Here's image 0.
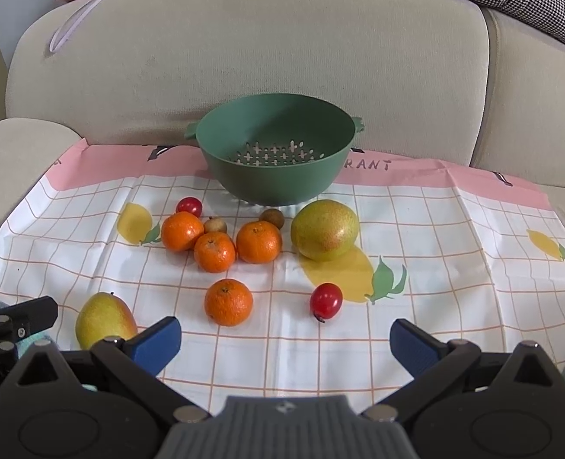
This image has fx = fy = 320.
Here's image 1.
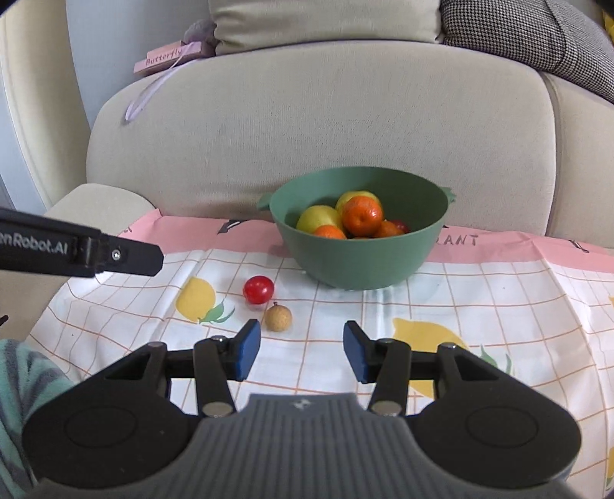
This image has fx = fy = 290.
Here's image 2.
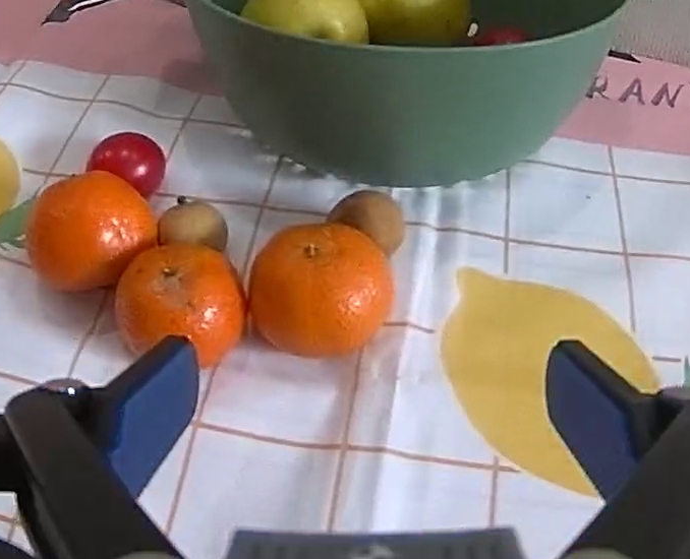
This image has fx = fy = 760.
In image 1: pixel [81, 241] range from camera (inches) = 3
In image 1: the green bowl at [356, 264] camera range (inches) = 10
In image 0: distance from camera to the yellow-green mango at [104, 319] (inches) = 10
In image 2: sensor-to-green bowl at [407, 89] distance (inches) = 10
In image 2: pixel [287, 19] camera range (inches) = 12
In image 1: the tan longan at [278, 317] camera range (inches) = 10
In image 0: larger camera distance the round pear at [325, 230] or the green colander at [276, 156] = green colander
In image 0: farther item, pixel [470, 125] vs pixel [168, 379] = pixel [470, 125]
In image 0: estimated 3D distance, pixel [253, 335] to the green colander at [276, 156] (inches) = 11
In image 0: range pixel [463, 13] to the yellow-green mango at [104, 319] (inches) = 26
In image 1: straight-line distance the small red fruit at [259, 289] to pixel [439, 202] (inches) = 9
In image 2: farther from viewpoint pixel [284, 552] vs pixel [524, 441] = pixel [524, 441]
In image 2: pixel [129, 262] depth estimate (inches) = 10
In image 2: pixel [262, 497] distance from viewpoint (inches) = 9
